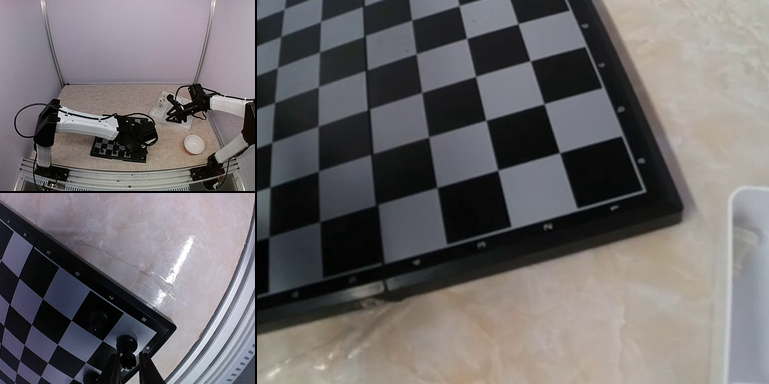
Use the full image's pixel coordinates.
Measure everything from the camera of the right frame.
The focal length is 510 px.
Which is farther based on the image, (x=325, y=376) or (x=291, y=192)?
(x=291, y=192)

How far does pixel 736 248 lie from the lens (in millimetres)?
226

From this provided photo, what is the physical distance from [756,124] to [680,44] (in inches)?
2.70

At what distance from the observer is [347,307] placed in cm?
23.7

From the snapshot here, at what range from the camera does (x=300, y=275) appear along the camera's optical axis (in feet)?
0.80

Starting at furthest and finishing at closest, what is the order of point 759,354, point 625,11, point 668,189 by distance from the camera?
point 625,11 > point 668,189 > point 759,354

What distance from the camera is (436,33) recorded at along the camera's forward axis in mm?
303

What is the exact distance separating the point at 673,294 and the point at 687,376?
3.7 centimetres

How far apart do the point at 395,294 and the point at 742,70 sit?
0.738 feet

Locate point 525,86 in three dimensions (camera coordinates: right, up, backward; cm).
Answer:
(0.6, 5.7, -27.1)

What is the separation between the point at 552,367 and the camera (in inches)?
8.55

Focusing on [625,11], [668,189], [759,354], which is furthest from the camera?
[625,11]

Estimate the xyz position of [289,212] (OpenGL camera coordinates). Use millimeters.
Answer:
(-120, -11, -261)

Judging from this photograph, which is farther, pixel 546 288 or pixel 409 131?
pixel 409 131

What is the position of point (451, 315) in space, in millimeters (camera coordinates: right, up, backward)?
(-29, -59, -236)

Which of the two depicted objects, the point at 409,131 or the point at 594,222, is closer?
the point at 594,222

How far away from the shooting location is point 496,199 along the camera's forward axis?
0.24 metres

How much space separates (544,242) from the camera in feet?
0.75

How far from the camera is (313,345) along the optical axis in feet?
0.79

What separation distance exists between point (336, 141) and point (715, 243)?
0.21m

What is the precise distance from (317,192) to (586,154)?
0.469ft

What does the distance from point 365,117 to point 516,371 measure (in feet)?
0.53

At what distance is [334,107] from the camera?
29.0cm
